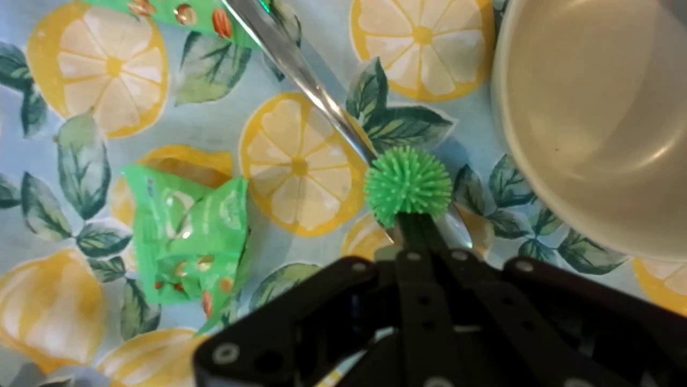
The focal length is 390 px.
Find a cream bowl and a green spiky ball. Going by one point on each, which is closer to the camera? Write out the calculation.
Cream bowl: pixel (585, 108), depth: about 20.4 cm
Green spiky ball: pixel (407, 185), depth: about 17.0 cm
Compare the depths: 17.0 < 20.4
Closer to the camera: green spiky ball
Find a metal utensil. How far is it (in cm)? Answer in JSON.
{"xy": [322, 100], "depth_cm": 21.1}
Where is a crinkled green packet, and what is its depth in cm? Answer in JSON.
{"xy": [184, 242], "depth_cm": 18.9}
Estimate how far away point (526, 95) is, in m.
0.204
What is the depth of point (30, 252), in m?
0.228
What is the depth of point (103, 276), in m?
0.235
